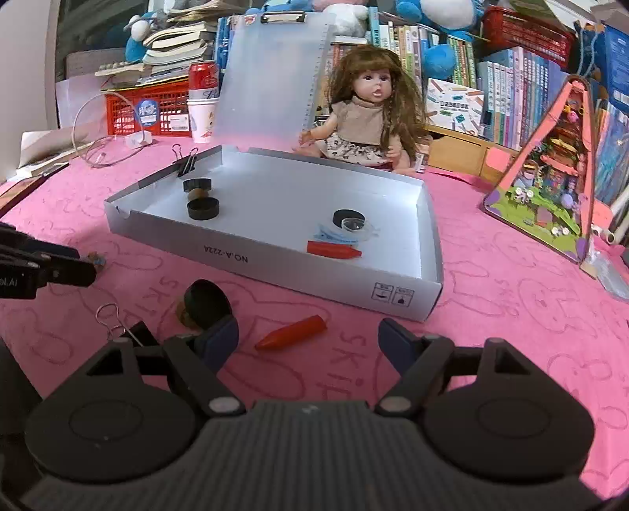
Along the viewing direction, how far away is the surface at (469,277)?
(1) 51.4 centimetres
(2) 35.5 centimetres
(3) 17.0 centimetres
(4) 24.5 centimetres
4

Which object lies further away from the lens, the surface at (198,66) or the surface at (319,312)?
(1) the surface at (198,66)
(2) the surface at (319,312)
1

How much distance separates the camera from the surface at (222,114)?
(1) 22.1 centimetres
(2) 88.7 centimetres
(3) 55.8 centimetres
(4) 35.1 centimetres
3

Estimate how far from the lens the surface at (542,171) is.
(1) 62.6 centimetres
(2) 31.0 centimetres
2

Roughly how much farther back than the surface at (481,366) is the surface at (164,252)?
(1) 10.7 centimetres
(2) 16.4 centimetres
2

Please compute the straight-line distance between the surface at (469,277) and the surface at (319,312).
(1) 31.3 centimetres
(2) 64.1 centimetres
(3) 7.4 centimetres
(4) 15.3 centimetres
4

